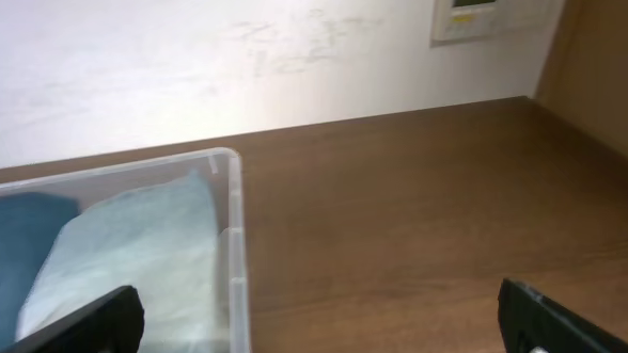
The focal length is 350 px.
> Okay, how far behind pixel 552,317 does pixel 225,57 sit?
53.3 cm.
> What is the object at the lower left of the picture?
It is a clear plastic bin with folded cloth-like items inside.
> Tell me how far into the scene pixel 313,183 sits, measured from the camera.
55.4 cm.
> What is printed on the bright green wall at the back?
The wall at the back is white, not bright green, and it only shows some faint marks rather than clear print.
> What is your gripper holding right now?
Your gripper isn't holding anything; its two dark fingers are apart with nothing between them.
